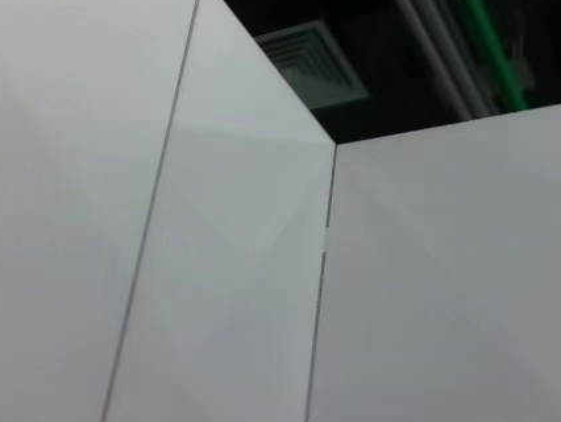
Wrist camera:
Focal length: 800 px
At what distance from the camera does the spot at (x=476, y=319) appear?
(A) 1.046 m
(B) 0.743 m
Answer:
(A) 1.046 m
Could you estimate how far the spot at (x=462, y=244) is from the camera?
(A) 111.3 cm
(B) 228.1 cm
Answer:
(A) 111.3 cm
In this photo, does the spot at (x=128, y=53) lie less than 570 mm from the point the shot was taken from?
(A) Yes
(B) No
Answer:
(B) No
